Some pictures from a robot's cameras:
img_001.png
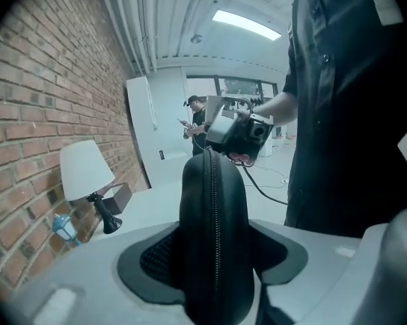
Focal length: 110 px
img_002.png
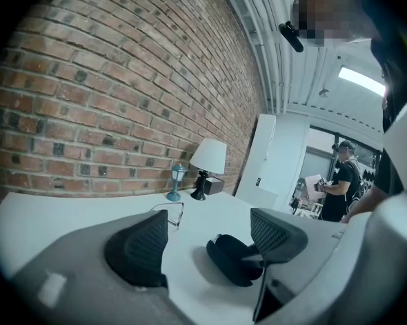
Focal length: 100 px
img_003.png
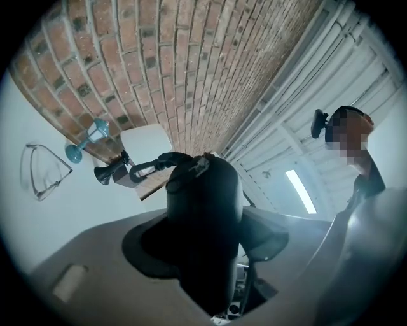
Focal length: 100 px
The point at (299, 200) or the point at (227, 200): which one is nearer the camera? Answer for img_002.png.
the point at (227, 200)
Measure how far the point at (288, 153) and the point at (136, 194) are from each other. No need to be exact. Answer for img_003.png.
2.4 meters
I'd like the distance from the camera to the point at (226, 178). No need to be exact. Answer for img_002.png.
1.2 meters
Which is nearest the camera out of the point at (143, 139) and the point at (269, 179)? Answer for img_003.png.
the point at (143, 139)
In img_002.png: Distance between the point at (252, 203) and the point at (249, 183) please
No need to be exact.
0.3 meters
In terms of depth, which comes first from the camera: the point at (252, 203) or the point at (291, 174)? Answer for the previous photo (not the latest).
the point at (252, 203)
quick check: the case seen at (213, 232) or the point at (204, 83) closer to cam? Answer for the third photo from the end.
the case seen at (213, 232)
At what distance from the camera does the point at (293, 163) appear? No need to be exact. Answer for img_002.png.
1.9 meters
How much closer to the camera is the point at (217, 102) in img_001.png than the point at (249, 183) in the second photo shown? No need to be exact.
1.3 meters
